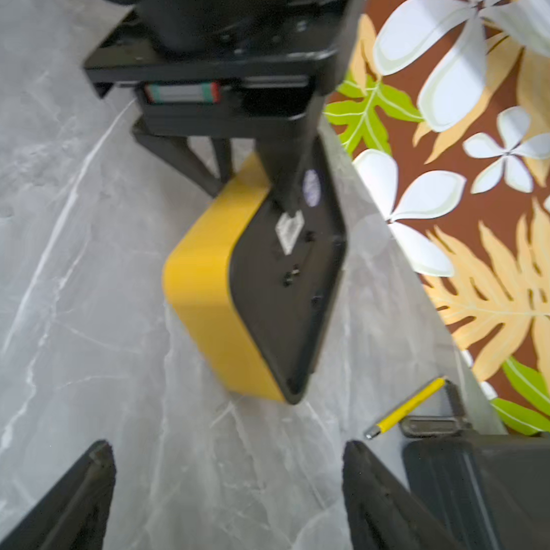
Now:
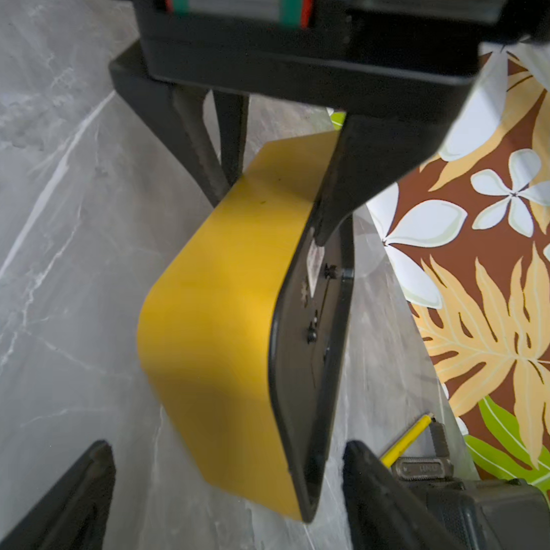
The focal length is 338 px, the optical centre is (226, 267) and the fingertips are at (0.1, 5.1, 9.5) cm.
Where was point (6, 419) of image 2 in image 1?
[47, 384]
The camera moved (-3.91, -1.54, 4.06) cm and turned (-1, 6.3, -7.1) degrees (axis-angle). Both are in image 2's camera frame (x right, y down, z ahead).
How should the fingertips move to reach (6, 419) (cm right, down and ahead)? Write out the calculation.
Same point in image 1: (47, 384)
Lens distortion: small
Without the rotation = (47, 384) rotated by (1, -6.3, 7.1) degrees = (-17, 359)
Disparity in y = 359 - 419 = -60 px
Pixels from centre = 359 - 267 = 92 px
Depth = (focal length · move down - pixels from centre · move ahead) / disparity = (338 · (-1.54) - 92 · 4.06) / (-60) = (-520.52 - 373.52) / (-60) = -894.04 / (-60) = 14.9 cm
Right of the camera ≈ -9.7 cm
Down from the camera ≈ 6.3 cm
From the fingertips = (right, down, depth) - fingertips = (-9.7, 6.3, 14.9) - (0.1, 5.1, 9.5) = (-9.8, 1.2, 5.4) cm
Between the fingers? no
